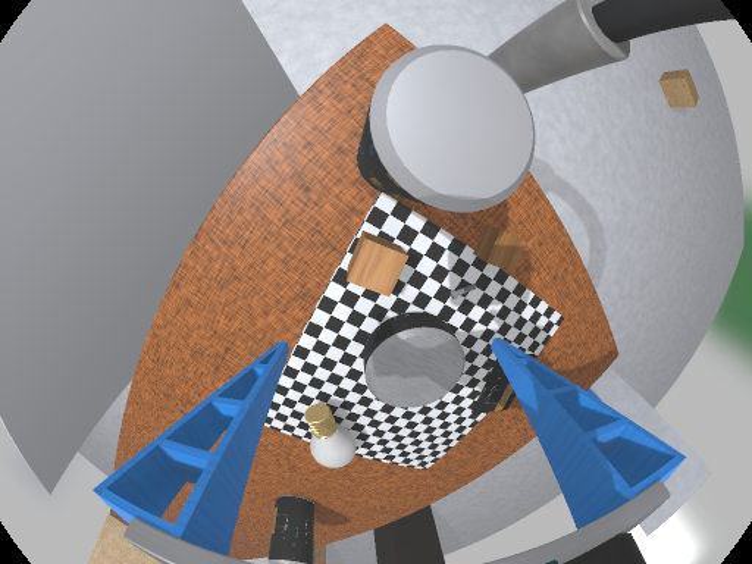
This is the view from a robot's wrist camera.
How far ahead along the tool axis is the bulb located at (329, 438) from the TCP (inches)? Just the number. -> 2.9
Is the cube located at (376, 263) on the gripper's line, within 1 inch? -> Yes.
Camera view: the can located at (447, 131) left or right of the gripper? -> right
